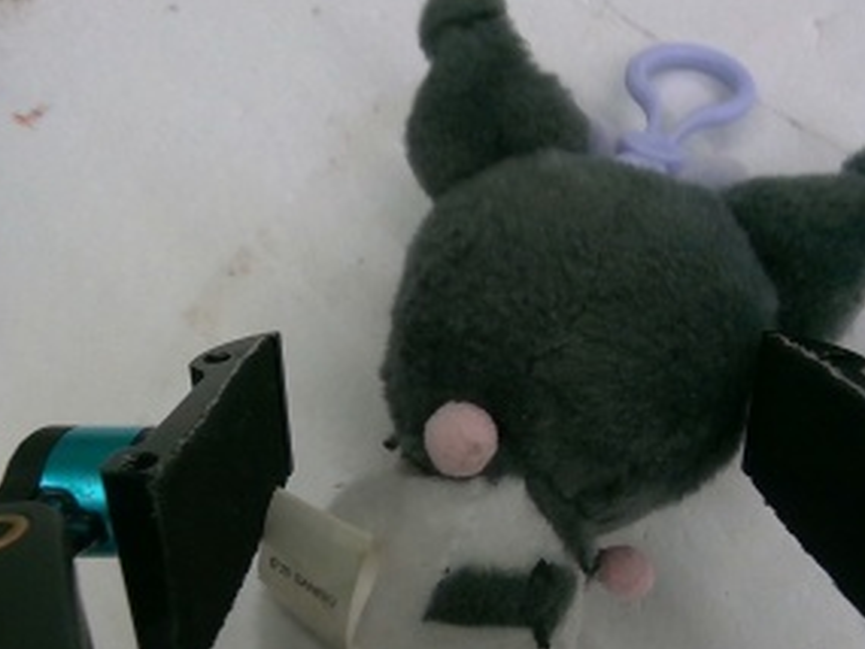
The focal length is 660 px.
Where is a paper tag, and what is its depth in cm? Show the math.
Position in the image: (314, 568)
Opposite edges: (297, 619), (346, 521)
Span in pixels = √((346 - 297)² + (619 - 521)²) = 110 px
Actual span ≈ 1.5 cm
Distance = focal length · actual span / span in pixels = 660 · 1.5 / 110 = 9.0 cm
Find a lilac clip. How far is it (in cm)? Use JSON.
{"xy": [687, 83], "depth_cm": 14.6}
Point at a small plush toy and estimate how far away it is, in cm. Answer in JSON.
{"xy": [581, 335], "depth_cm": 8.8}
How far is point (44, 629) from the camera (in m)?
0.050
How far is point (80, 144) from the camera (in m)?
0.186
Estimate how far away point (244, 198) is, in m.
0.167
